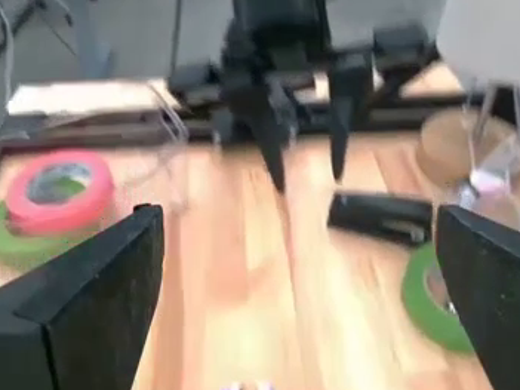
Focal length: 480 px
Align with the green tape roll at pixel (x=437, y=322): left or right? Right
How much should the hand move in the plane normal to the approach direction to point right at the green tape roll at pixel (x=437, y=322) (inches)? Right by 6.1 inches and down by 10.0 inches
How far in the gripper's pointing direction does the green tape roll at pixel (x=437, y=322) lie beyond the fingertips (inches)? 10.7 inches
